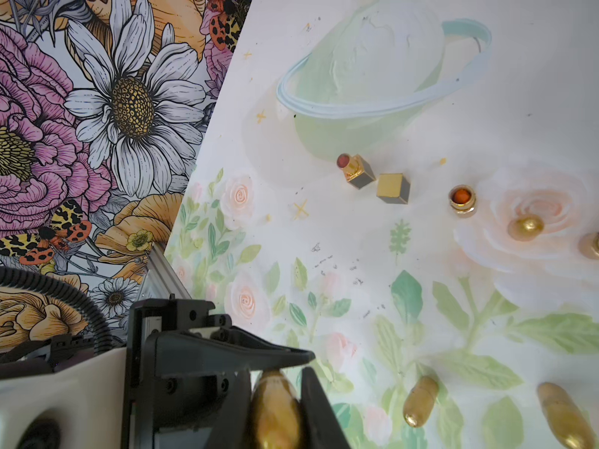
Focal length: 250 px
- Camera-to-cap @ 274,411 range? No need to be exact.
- 71 mm, roughly.
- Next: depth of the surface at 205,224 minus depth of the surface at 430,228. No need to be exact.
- It's 224 mm deeper.
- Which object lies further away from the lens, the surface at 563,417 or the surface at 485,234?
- The more distant is the surface at 485,234.
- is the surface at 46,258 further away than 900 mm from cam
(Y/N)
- N.
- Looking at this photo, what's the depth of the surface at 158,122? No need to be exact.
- The surface at 158,122 sits about 515 mm away.
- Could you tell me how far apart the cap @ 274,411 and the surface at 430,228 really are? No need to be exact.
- They're about 258 mm apart.
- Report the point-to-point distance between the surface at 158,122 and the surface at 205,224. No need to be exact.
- Roughly 229 mm in a straight line.
